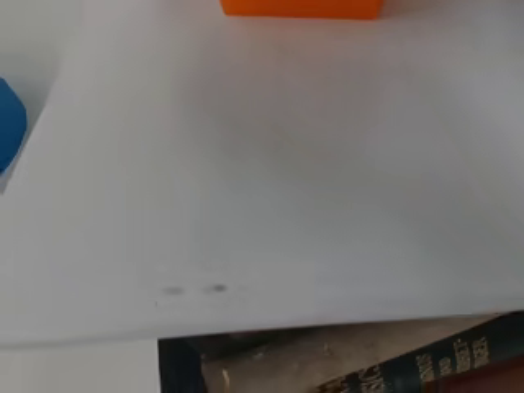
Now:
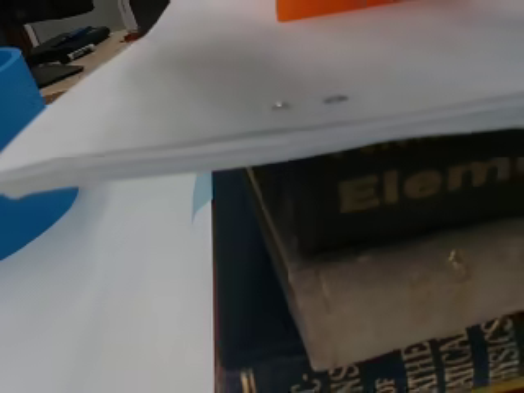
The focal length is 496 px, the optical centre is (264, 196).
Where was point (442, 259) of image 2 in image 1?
[316, 349]
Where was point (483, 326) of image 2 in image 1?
[353, 373]
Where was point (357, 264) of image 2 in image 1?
[251, 361]
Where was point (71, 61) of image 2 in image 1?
out of view
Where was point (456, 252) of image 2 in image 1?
[327, 344]
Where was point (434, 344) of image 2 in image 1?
[318, 386]
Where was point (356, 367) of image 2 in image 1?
out of view
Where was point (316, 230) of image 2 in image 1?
[216, 349]
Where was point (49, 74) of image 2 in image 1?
out of view
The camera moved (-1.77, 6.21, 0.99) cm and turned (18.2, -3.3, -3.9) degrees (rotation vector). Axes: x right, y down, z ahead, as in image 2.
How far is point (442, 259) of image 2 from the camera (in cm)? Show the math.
Match in image 1: (316, 349)
Lens distortion: small
Without the rotation = (316, 349) rotated by (-18.2, 3.3, 3.9) degrees = (338, 555)
Shift in y = 555 - 259 = 296 px
Pixels from centre = 555 - 196 = 359 px
Depth = (focal length * move down - pixels from centre * move ahead) / shift = (496 * 6.21 - 359 * 0.99) / 296 = (3080.16 - 355.41) / 296 = 2724.75 / 296 = 9.2 cm
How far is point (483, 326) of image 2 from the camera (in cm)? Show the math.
Match in image 1: (353, 373)
Lens distortion: small
Without the rotation = (353, 373) rotated by (-18.2, 3.3, 3.9) degrees = (383, 594)
Shift in y = 594 - 326 = 268 px
Pixels from centre = 594 - 196 = 398 px
Depth = (focal length * move down - pixels from centre * move ahead) / shift = (496 * 6.21 - 398 * 0.99) / 268 = (3080.16 - 394.02) / 268 = 2686.14 / 268 = 10.0 cm
